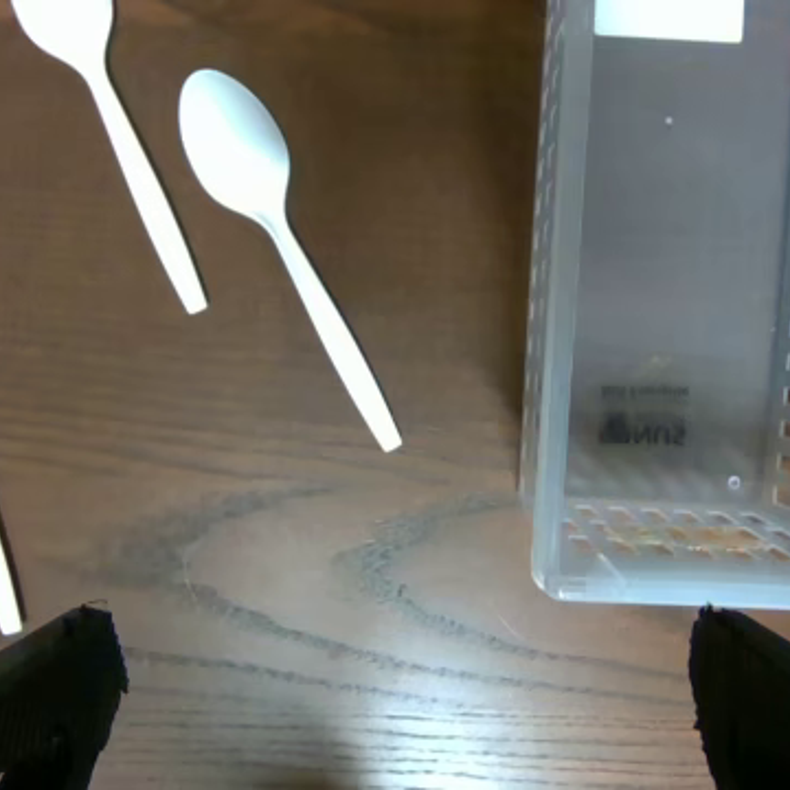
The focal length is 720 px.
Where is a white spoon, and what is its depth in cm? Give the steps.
Pixel: (233, 143)
Opposite edges: (197, 71), (387, 450)
Apparent size = √((387 − 197)² + (450 − 71)²) = 424 px
Physical size ≈ 16.8 cm
Distance = focal length × physical size ÷ apparent size = 720 × 16.8 ÷ 424 = 28.5 cm
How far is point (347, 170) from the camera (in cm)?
28.5
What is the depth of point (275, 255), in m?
0.29
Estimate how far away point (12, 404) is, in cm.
28.6
